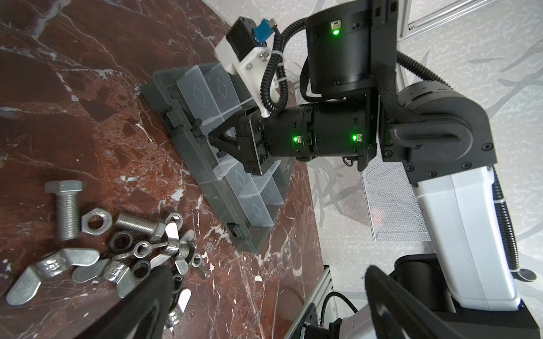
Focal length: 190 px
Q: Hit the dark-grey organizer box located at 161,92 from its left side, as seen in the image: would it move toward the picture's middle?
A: yes
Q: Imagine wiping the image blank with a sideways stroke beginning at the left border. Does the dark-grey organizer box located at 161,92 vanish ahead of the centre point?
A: yes
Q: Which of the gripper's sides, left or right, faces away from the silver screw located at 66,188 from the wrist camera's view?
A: right
